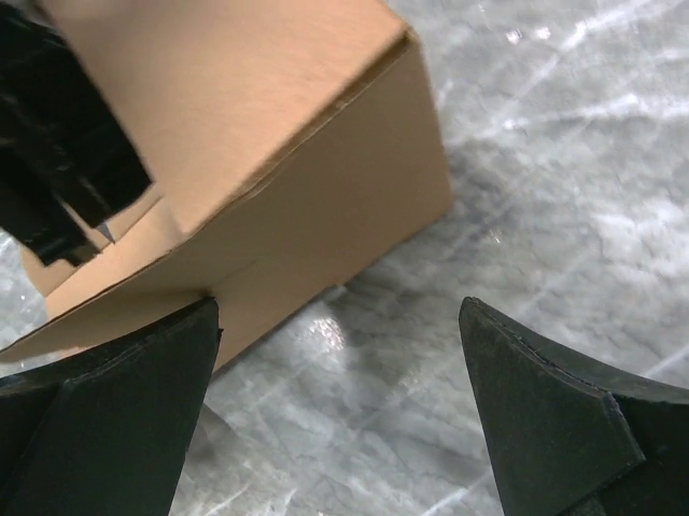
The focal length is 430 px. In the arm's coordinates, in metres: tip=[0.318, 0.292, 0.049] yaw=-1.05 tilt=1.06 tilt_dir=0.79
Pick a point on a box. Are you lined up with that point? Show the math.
Box: pixel (278, 118)
Where the gripper would land, going straight down: (374, 308)
Gap right in the picture: about 0.022 m (measured parallel to the ground, though from here the point appears left of the landing spot)
Gap up in the picture: about 0.036 m
Picture right, in the arm's axes = (cos(yaw), sin(yaw)) = (cos(-1.05), sin(-1.05)) = (0.498, -0.867)
Picture up, in the arm's axes = (-sin(yaw), cos(yaw)) = (0.867, 0.498)
Move = gap right * picture right + gap up * picture up = 0.022 * (0.498, -0.867) + 0.036 * (0.867, 0.498) = (0.042, -0.001) m
Target = tip + move = (0.318, 0.292) + (0.042, -0.001) = (0.360, 0.291) m
Distance to move = sqrt(0.042^2 + (-0.001)^2) = 0.042 m
Lined up (within 0.02 m)? 0.042 >= 0.02, so no
